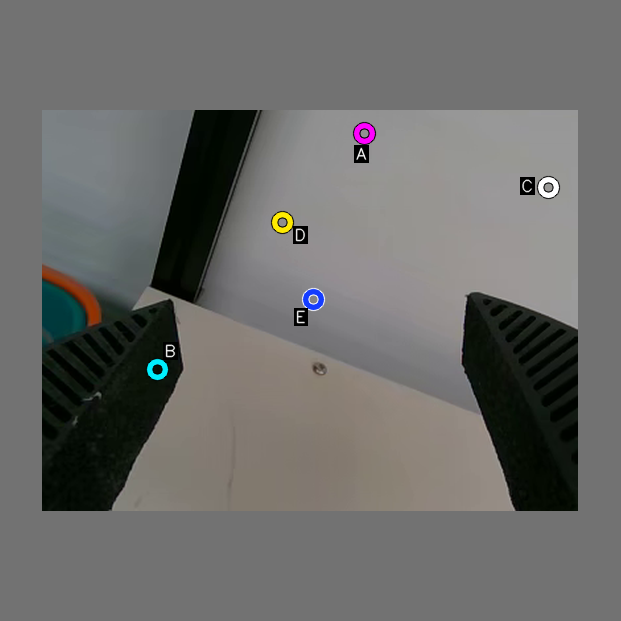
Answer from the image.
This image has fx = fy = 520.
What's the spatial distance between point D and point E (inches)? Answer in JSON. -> {"value_in": 3.4}
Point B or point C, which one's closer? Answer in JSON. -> {"value": "point B"}
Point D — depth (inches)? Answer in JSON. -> {"value_in": 18.4}
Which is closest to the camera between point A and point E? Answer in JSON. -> {"value": "point A"}
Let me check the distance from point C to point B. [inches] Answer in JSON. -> {"value_in": 15.4}
